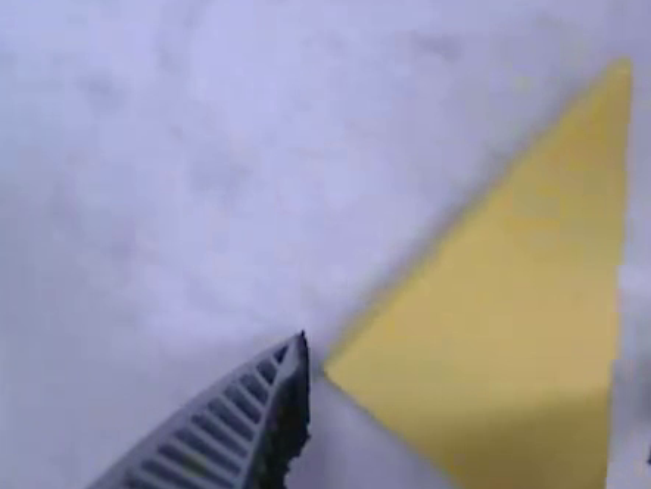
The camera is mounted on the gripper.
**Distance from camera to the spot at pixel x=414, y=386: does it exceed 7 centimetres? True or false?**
True.

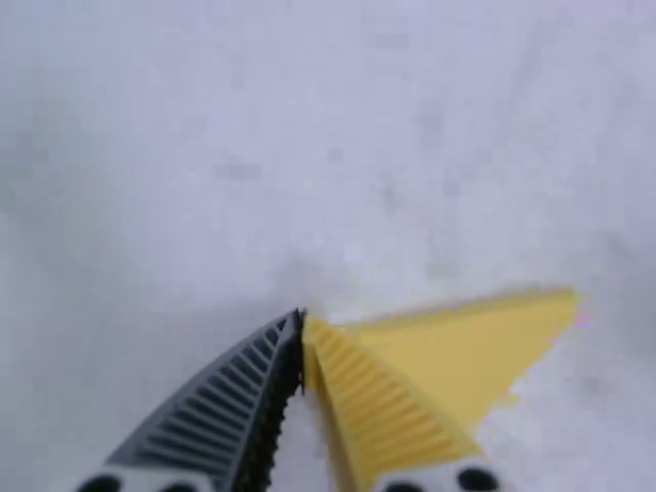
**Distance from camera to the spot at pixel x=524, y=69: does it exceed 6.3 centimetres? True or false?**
True.

